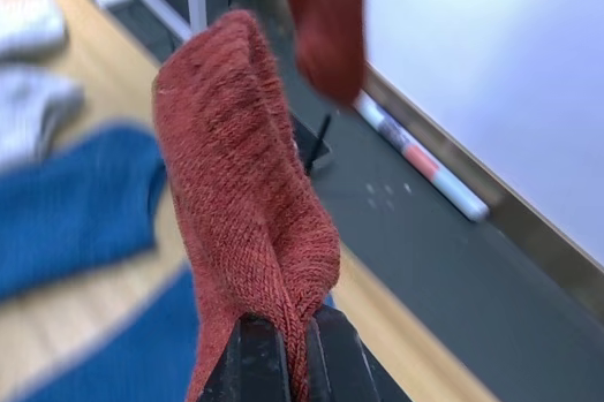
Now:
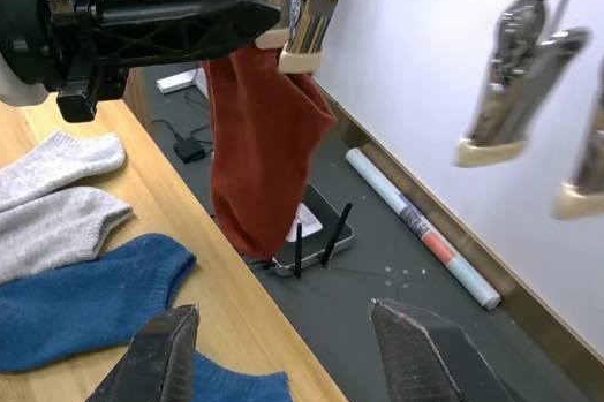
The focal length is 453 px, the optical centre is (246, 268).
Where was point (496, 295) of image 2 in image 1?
[483, 206]
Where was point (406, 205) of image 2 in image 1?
[384, 117]
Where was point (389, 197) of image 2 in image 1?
[365, 111]
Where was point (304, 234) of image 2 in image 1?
hidden
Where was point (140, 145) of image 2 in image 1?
[85, 13]
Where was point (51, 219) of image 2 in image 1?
out of view
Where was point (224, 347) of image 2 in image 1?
hidden
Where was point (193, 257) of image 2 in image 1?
hidden
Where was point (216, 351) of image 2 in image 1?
hidden
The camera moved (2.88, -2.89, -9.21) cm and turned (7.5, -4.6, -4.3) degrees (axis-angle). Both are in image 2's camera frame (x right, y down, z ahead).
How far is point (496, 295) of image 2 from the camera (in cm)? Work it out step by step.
Match in image 1: (483, 206)
Lens distortion: small
Without the rotation = (483, 206) rotated by (-7.5, 4.6, 4.3) degrees = (532, 284)
Parallax in x = 532 − 496 = 36 px
Pixels from centre = 532 − 246 = 286 px
Depth = (focal length × move right − pixels from centre × move ahead) ÷ parallax = (453 × 2.88 − 286 × (-9.21)) ÷ 36 = (1304.64 − (-2634.06)) ÷ 36 = 3938.7 ÷ 36 = 109.4 cm
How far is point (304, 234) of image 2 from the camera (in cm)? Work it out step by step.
Match in image 1: hidden, so can't triangulate
Depth by eye ≈ 119.3 cm
